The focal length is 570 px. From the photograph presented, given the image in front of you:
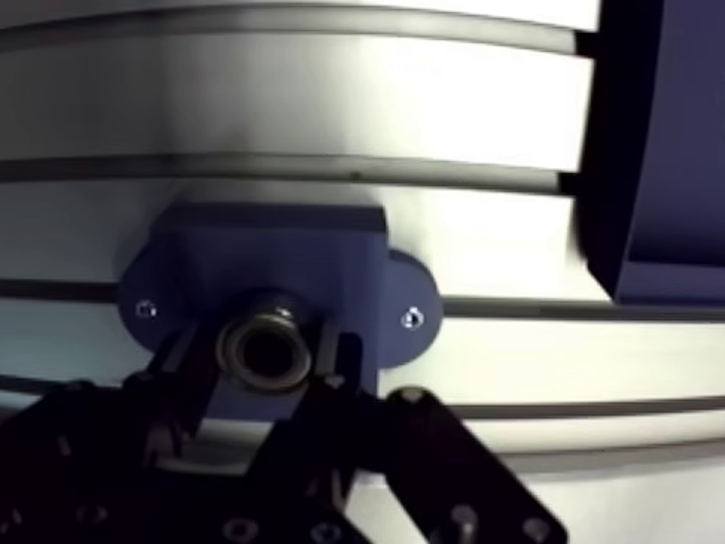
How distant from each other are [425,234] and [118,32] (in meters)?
0.13

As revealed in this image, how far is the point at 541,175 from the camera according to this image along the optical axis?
196mm

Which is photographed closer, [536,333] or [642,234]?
[642,234]

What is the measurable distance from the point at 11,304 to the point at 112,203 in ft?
0.23

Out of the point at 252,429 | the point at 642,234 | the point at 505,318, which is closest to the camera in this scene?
the point at 642,234

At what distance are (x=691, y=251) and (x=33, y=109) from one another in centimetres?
25.0

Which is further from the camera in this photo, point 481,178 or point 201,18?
point 481,178

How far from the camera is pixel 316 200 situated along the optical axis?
0.19 metres

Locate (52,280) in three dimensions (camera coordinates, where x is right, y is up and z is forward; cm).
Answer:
(-12.4, -0.3, 20.4)

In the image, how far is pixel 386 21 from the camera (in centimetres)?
17.3

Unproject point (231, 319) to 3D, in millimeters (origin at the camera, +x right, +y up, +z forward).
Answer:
(-41, -15, 174)

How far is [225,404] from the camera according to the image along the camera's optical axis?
20.0 centimetres

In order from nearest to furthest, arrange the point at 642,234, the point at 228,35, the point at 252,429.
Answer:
the point at 228,35
the point at 642,234
the point at 252,429

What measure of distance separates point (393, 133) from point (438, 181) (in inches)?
0.98

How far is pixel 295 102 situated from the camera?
0.18m

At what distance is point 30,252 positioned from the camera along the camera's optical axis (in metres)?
0.20

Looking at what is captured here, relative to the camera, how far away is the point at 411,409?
4.82 inches

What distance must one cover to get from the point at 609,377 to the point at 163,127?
0.20m

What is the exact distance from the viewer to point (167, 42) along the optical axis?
0.550ft

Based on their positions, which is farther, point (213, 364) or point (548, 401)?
point (548, 401)

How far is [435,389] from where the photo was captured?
226mm

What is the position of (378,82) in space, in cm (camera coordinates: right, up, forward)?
(0.5, 6.0, 17.5)
